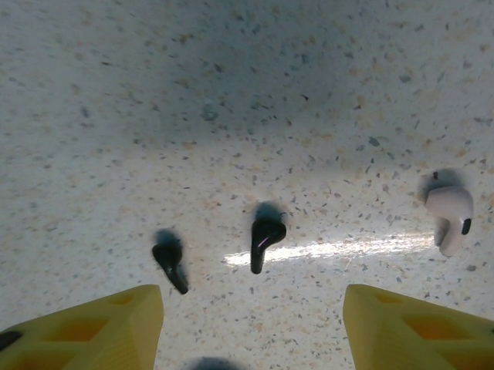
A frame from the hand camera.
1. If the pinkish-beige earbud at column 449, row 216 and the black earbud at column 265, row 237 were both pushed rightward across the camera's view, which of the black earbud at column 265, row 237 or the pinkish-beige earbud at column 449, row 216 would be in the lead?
The pinkish-beige earbud
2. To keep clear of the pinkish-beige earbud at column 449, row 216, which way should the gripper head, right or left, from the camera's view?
Left
